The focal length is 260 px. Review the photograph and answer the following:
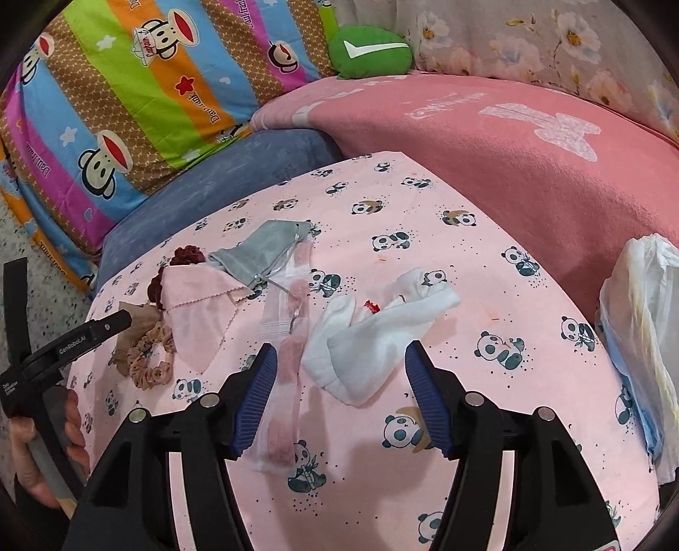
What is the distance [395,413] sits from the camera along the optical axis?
0.463 feet

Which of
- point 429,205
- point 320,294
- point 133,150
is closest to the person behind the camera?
point 320,294

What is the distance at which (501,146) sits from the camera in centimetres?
26.7

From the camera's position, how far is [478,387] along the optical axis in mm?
136

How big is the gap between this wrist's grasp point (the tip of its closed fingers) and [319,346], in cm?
5.7

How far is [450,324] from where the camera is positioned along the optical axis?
0.555ft

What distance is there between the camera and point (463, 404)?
7.1cm

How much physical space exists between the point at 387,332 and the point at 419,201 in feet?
0.60

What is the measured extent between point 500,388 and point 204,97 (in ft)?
3.26

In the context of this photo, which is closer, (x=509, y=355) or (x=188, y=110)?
(x=509, y=355)

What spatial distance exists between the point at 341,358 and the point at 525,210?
1.085ft

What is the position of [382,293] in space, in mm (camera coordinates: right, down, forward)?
(32, 6, 202)

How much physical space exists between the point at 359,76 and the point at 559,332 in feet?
3.72

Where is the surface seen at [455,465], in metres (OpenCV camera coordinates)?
(0.063, 0.100, 0.111)

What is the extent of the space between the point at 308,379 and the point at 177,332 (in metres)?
0.14

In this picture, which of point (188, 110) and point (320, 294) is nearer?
point (320, 294)

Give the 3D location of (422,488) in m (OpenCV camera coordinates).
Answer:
(0.044, 0.111, 0.107)

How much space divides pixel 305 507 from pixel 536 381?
0.527 ft

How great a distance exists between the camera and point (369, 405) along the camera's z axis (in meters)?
0.15

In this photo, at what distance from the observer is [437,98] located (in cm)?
41.3

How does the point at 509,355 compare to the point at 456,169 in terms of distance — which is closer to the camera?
the point at 509,355

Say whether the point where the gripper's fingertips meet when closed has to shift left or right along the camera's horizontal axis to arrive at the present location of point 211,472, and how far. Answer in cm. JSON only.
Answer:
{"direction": "left", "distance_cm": 3.3}

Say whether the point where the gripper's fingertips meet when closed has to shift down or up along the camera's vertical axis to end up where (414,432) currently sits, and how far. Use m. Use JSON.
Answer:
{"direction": "down", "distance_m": 0.048}

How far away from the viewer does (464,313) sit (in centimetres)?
17.1

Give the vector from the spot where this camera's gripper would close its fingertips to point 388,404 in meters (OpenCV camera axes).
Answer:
(0.027, 0.035, 0.017)

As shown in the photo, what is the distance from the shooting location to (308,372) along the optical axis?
0.567 feet

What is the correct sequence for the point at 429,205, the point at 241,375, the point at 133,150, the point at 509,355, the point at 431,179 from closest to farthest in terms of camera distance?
the point at 241,375, the point at 509,355, the point at 429,205, the point at 431,179, the point at 133,150
